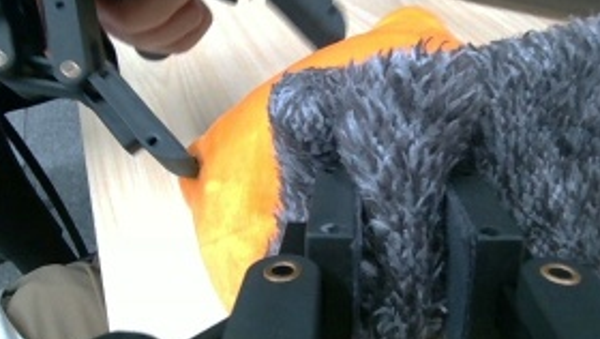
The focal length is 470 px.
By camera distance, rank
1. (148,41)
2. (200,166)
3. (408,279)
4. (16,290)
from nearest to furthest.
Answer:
(408,279), (200,166), (148,41), (16,290)

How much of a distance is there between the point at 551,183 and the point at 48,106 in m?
1.827

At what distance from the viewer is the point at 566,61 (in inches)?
3.43

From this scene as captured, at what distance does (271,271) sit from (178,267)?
199mm

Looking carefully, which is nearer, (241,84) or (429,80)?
(429,80)

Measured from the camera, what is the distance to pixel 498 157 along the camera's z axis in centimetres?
8.9

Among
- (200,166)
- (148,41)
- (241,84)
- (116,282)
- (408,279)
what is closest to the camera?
(408,279)

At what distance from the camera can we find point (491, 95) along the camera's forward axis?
0.292ft

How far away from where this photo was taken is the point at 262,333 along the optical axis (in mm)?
56

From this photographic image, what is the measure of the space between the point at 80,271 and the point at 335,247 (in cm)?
35.9

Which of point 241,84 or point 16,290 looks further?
point 16,290

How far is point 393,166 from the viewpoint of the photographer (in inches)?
3.22

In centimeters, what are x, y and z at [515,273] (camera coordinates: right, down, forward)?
(3.3, 1.6, 6.8)

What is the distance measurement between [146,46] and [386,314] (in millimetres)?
186

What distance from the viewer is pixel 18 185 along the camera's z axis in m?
0.474

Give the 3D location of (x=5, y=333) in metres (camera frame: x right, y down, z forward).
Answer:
(-0.192, 0.107, 0.326)

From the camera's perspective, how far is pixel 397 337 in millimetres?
80

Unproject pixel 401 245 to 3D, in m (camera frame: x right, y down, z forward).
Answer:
(0.018, 0.013, 0.080)

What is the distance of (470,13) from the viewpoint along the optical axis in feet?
1.064

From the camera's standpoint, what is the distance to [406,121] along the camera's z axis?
8.3 centimetres

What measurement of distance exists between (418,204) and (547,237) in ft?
0.102

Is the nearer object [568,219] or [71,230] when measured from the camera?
[568,219]
